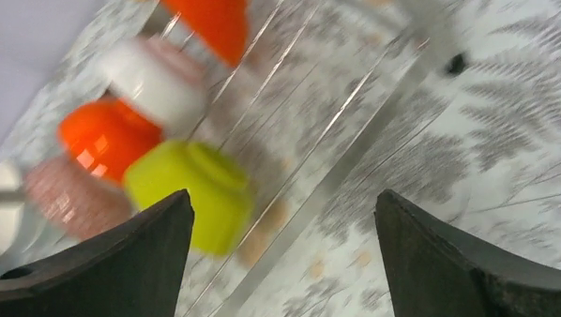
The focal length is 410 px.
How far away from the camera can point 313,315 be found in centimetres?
36.2

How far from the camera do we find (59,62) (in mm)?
673

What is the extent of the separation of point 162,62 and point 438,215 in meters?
0.263

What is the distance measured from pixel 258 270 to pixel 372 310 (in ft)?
0.389

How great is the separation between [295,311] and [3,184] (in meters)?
0.429

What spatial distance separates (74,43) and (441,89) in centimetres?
58.3

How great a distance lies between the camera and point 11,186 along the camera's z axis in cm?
52.6

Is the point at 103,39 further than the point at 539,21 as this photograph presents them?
Yes

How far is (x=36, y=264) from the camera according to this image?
0.272 feet

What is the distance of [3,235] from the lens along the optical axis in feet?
1.663

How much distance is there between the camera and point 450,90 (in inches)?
12.70

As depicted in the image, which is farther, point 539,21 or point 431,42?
point 431,42

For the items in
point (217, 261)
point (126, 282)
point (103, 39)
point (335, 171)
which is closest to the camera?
point (126, 282)

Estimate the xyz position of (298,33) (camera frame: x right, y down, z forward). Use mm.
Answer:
(19, -128, 412)

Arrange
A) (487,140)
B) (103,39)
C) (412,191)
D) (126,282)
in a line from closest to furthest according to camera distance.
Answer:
(126,282)
(487,140)
(412,191)
(103,39)

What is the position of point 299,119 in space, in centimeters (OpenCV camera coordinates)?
(1.9, -3.8, 39.8)

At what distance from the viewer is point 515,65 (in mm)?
299

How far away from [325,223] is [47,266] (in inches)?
11.90

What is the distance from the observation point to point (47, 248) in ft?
1.745

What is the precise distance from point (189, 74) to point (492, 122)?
0.845 ft

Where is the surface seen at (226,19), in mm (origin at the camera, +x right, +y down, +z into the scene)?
(-47, -122, 353)

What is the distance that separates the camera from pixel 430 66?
0.334m

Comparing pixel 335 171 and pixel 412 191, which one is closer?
pixel 412 191
